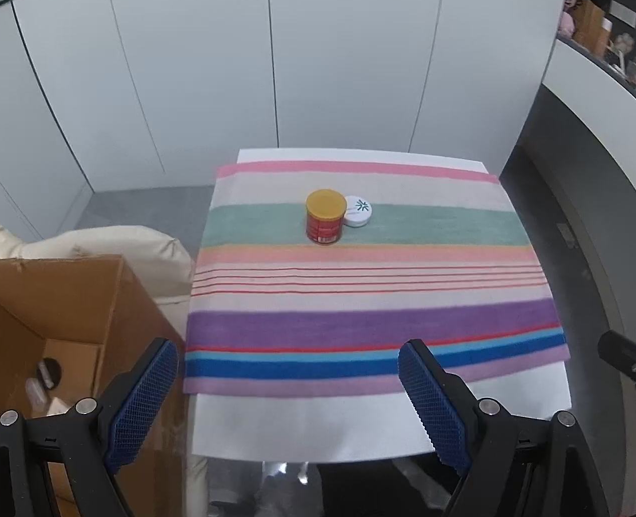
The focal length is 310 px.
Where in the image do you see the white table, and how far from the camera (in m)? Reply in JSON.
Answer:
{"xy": [379, 431], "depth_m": 0.306}

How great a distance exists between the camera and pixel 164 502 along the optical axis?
0.692 feet

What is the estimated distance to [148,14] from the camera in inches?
22.06

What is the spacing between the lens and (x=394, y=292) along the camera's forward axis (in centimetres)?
40.9

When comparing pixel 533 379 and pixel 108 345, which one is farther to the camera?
pixel 533 379

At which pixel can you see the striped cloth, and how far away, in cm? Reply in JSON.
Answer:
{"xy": [369, 281], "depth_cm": 41.6}

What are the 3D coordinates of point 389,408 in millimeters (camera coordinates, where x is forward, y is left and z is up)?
(321, -86, -173)

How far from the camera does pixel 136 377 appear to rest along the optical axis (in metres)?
0.08

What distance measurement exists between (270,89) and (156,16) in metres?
0.42

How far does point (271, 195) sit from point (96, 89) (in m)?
0.84

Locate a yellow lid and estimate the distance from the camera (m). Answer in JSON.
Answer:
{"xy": [326, 217], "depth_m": 0.398}

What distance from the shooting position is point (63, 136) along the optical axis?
84.6cm

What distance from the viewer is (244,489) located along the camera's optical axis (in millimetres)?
581

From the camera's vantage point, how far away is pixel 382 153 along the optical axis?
0.58 metres

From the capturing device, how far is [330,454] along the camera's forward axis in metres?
0.29

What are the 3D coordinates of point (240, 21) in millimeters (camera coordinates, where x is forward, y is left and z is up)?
(630, 190, 642)

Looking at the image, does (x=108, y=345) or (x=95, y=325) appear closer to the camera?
(x=108, y=345)

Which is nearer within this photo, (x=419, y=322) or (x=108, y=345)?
(x=108, y=345)

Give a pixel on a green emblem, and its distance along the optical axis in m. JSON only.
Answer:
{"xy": [358, 211], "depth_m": 0.467}

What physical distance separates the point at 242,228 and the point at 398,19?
2.346 feet

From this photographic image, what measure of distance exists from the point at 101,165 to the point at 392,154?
1137mm
